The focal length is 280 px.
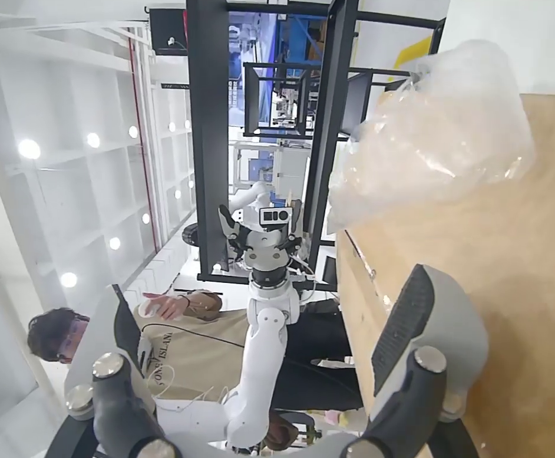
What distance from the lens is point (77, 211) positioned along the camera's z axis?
4447 millimetres

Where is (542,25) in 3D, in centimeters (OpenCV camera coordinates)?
(26.7, -20.7, 27.7)

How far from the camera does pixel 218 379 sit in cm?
77.2

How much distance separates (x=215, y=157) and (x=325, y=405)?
2.779 feet

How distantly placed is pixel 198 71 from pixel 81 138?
15.972ft

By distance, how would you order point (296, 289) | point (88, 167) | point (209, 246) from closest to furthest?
point (296, 289)
point (209, 246)
point (88, 167)

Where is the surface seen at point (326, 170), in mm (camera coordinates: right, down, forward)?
(120, -138, 732)

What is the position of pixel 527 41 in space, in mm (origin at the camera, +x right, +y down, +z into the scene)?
(266, -201, 297)

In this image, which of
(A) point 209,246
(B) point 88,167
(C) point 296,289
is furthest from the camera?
(B) point 88,167

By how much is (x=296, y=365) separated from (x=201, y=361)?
310mm

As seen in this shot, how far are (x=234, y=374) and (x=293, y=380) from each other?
21.8 centimetres

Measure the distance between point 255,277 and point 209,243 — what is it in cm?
37.1

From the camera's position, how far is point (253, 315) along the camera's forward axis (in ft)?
1.81

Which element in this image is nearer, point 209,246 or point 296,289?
point 296,289

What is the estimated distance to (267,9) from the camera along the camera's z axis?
2.731 feet

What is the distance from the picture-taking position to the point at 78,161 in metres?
4.43

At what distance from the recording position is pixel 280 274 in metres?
0.48

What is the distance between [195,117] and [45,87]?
180.36 inches

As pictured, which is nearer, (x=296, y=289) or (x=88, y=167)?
(x=296, y=289)

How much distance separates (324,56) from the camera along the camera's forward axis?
0.89m

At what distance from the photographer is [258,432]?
1.798ft

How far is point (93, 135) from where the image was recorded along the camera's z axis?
15.295 feet
